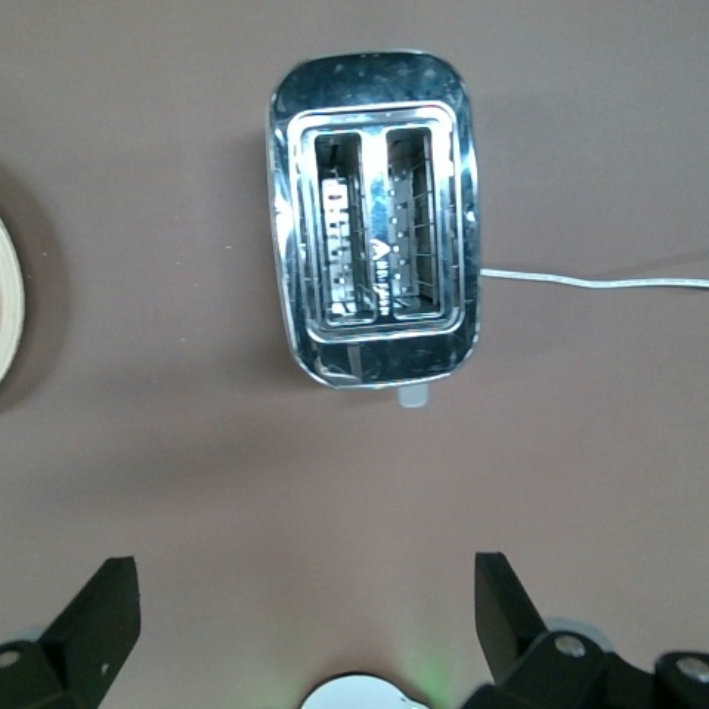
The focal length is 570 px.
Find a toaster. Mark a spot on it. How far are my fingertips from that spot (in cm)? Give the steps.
Where the fingertips would meet: pixel (307, 565), depth ≈ 16.4 cm
Toaster: pixel (374, 214), depth ≈ 42.9 cm
Ahead = object depth - fingertip depth = 42.9 - 16.4 = 26.5 cm
Right of the fingertips ≈ 3.3 cm
Down from the fingertips ≈ -16.6 cm
Distance = √(ahead² + right² + down²) = √(26.5² + 3.3² + (-16.6)²) = 31.4 cm
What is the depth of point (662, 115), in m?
0.598
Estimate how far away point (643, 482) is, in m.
0.673
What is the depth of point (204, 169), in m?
0.584
